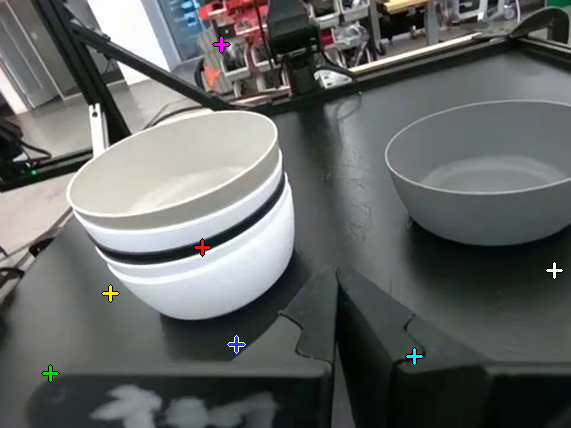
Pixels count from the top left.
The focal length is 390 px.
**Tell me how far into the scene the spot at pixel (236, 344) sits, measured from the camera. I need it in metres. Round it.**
0.27 metres

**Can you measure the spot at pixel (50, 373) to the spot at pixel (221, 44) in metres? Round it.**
2.18 metres

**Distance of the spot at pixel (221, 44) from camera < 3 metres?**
Yes

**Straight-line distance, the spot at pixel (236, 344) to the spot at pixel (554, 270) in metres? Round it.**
0.22 metres

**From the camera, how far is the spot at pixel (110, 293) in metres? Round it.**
0.37 metres

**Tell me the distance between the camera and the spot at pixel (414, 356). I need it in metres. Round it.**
0.06 metres

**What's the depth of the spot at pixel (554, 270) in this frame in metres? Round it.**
0.25 metres

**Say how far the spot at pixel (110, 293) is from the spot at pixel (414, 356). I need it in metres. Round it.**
0.37 metres

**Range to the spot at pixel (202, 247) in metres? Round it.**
0.25 metres

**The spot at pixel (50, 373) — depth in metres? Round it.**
0.30 metres

